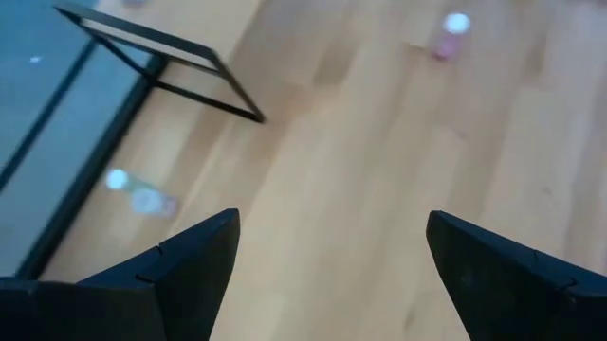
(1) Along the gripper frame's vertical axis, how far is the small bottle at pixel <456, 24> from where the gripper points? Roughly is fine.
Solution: 4 inches up.
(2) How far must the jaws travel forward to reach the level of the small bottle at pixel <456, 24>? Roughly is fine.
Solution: 13 inches.
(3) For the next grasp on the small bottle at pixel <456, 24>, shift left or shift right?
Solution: Right.
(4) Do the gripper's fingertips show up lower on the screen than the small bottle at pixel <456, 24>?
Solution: Yes.
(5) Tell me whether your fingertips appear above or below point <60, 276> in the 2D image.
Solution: Above.
